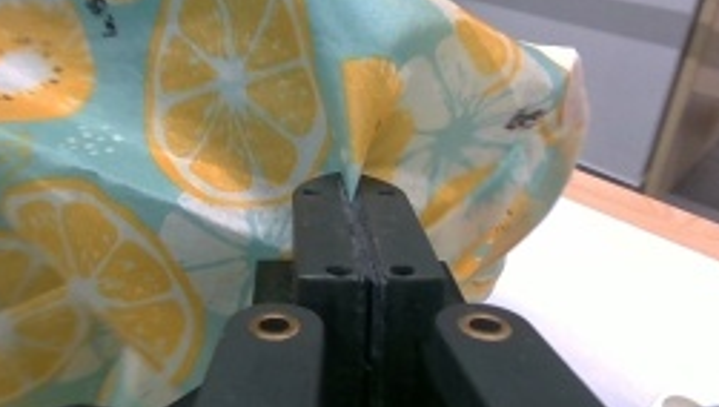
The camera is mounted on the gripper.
real distance the surface at (683,345) to the surface at (124,81) ... 35.2 centimeters
real distance the surface at (179,139) to the surface at (697,348) ... 34.3 centimeters
real distance the surface at (508,107) to the surface at (620,21) ... 138.0 centimeters
which nearer the surface at (697,348) or the surface at (508,107) ... The surface at (508,107)
lens-to-surface at (299,167) distance ... 13.7 centimeters
